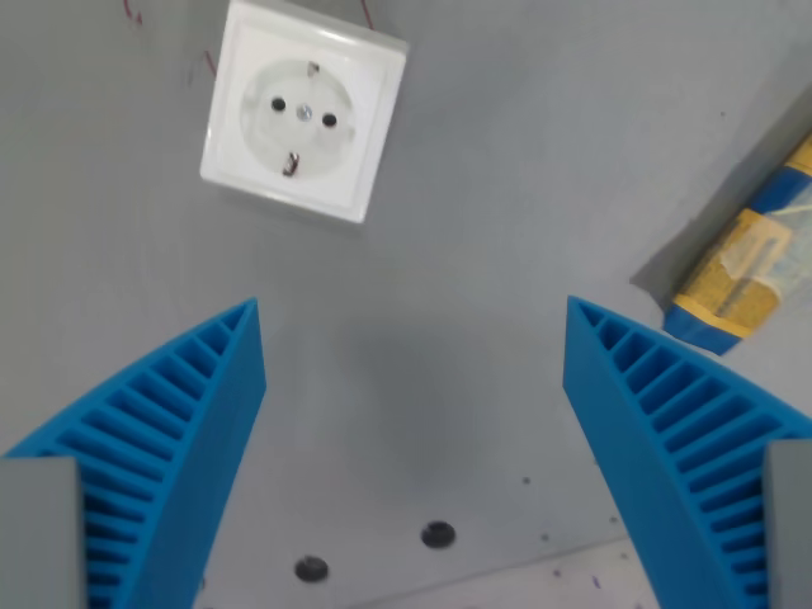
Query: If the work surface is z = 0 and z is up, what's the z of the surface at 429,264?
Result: It's 0 mm up.
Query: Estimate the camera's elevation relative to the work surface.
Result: It's 320 mm up.
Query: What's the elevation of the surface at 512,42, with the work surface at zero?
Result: It's 0 mm up.
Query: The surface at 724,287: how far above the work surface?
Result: It's 27 mm up.
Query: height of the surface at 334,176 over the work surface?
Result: Its height is 49 mm.
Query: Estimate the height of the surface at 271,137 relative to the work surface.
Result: Its height is 37 mm.
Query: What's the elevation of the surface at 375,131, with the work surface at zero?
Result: It's 48 mm up.
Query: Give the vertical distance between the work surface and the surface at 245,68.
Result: It's 50 mm up.
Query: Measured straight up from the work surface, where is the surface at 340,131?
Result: It's 36 mm up.
